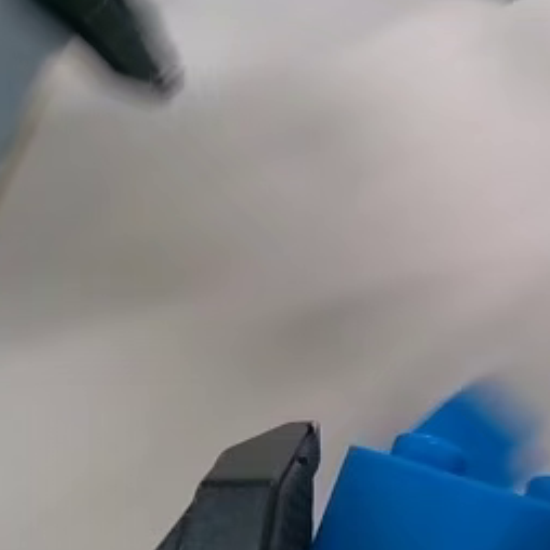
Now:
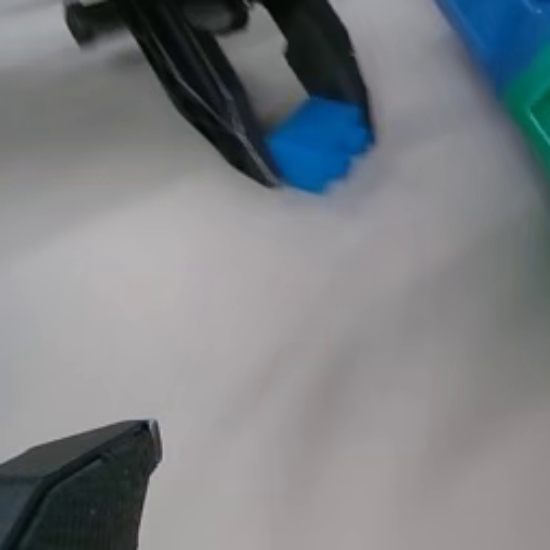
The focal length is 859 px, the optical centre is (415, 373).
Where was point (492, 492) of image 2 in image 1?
out of view
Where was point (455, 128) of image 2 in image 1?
out of view
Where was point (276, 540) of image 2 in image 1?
out of view
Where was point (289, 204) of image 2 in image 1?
hidden
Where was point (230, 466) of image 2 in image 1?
out of view
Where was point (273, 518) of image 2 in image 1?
out of view
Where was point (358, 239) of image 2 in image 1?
out of view
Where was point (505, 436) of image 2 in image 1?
out of view
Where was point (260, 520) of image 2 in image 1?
out of view
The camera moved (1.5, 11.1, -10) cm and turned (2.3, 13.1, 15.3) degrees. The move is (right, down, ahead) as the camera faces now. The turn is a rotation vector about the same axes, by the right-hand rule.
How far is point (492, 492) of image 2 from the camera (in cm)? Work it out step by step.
Match in image 1: out of view, so can't triangulate
Depth ≈ 21.7 cm
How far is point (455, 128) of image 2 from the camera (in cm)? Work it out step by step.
Match in image 1: out of view, so can't triangulate
Depth ≈ 32.7 cm
